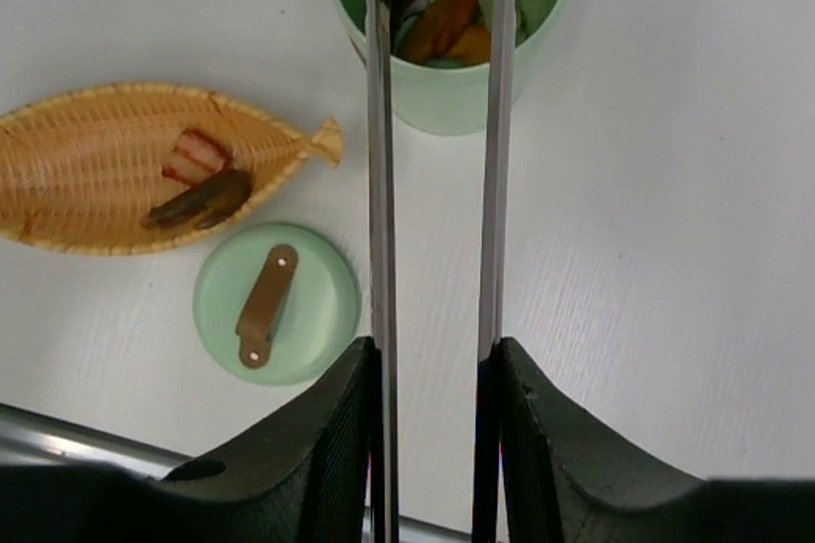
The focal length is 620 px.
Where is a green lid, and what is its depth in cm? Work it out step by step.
Pixel: (319, 313)
Endpoints: (194, 304), (359, 304)
Size in pixels = 359 - 194 = 165 px
True size ~ 10.6 cm
Depth = focal length * true size / size in pixels = 620 * 10.6 / 165 = 39.8 cm
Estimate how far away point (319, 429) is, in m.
0.09
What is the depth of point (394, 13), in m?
0.39
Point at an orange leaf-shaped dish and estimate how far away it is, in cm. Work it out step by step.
Pixel: (63, 172)
Endpoints: (146, 83), (146, 252)
Size in pixels = 252 - 83 = 169 px
True size ~ 10.6 cm
Depth = focal length * true size / size in pixels = 620 * 10.6 / 169 = 38.9 cm
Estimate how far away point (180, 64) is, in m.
0.41
